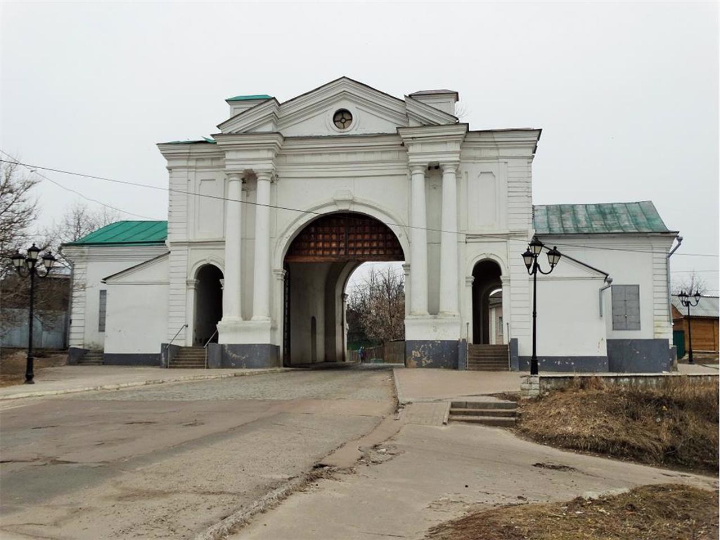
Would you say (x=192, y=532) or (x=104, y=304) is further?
(x=104, y=304)

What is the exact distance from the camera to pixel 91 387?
17.8 meters

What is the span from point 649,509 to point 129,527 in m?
4.55

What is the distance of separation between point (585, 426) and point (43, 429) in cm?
888

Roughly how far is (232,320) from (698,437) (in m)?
19.6

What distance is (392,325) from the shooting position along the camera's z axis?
60375 mm

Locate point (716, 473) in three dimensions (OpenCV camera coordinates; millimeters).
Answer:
(5314, 3036, 10367)

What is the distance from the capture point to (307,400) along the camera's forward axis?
1524cm

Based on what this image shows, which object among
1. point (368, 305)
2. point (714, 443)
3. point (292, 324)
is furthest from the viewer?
point (368, 305)

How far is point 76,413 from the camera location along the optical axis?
13195mm

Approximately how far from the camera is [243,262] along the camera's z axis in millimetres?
28844

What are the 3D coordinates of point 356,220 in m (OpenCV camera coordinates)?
(-0.13, -2.10, 29.75)

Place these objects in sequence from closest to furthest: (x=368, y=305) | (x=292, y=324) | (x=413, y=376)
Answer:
(x=413, y=376)
(x=292, y=324)
(x=368, y=305)

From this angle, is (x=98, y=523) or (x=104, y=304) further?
(x=104, y=304)

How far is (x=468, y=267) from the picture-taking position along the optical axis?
2772 cm

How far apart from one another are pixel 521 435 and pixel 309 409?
4.08 metres

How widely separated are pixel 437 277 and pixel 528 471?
61.7 ft

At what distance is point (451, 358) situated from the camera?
85.7ft

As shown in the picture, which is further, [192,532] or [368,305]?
[368,305]

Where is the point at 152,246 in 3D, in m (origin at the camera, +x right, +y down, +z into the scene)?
(-9.76, -1.12, 32.69)

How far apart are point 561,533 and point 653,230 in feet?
89.8

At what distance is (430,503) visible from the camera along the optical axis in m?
7.07

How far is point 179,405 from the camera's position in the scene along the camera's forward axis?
14305mm
